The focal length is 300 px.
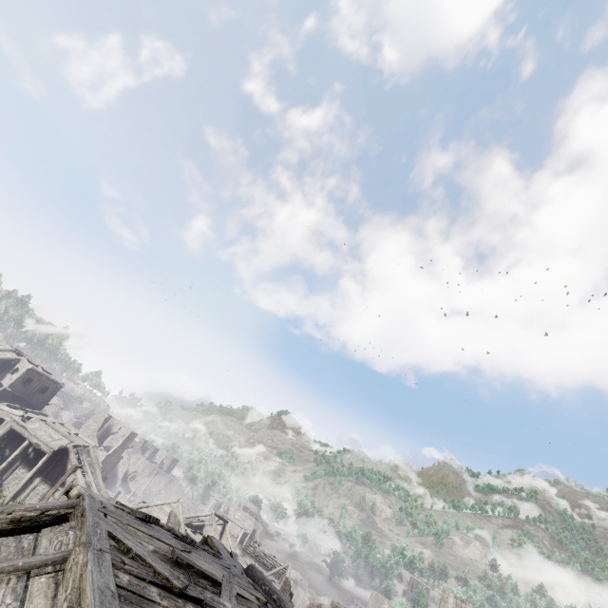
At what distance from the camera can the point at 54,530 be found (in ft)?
18.6

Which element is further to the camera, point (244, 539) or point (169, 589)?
point (244, 539)

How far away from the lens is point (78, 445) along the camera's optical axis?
3141cm

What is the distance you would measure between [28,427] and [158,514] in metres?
15.5

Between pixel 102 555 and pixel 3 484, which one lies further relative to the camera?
pixel 3 484

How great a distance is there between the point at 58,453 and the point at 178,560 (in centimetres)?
3281

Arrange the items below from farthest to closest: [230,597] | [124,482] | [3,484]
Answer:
[124,482]
[3,484]
[230,597]

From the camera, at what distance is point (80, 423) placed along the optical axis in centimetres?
6969

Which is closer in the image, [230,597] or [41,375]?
[230,597]

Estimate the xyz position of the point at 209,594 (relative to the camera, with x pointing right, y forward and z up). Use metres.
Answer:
(-1.86, 5.97, -5.70)

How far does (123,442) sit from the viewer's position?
49.0 metres

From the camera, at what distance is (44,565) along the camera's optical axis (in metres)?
4.63

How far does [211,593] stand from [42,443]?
31831mm

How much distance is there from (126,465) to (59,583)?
272 feet

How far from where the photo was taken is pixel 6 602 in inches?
155

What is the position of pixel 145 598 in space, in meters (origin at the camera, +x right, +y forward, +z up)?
(-2.52, 4.85, -4.69)

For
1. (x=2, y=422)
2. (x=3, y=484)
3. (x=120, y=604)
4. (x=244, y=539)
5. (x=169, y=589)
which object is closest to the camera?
(x=120, y=604)

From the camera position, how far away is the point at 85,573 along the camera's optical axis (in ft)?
14.3

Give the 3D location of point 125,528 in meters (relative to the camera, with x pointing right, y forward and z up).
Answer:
(-3.85, 6.56, -4.85)

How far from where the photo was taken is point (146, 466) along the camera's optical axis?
259ft

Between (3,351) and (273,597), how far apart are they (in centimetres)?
4488

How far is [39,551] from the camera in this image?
4.98 meters

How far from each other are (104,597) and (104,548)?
1.35m
